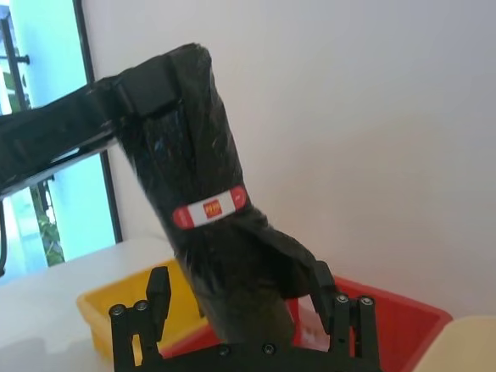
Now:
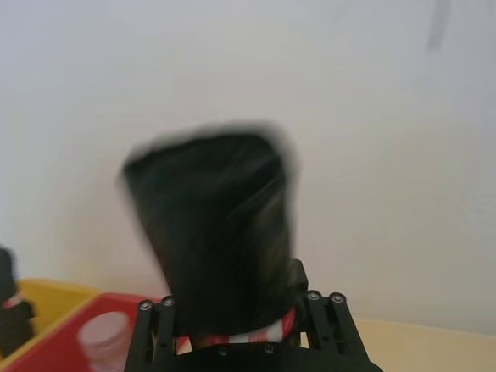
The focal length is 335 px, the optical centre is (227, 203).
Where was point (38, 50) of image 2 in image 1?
[280, 25]
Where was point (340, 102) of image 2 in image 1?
out of view
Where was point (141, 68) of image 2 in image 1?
[401, 36]
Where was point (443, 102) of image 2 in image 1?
out of view
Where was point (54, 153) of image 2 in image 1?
[268, 128]
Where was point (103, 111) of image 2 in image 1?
[337, 85]
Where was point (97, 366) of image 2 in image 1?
[312, 338]
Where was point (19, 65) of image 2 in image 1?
[254, 42]
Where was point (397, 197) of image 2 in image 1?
out of view
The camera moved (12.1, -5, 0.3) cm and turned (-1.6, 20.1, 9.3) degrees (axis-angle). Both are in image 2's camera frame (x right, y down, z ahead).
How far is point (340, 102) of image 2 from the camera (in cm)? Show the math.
Match in image 1: out of view, so can't triangulate
Depth ≈ 29.9 cm
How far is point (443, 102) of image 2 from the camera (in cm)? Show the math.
Match in image 1: out of view, so can't triangulate
Depth ≈ 26.4 cm
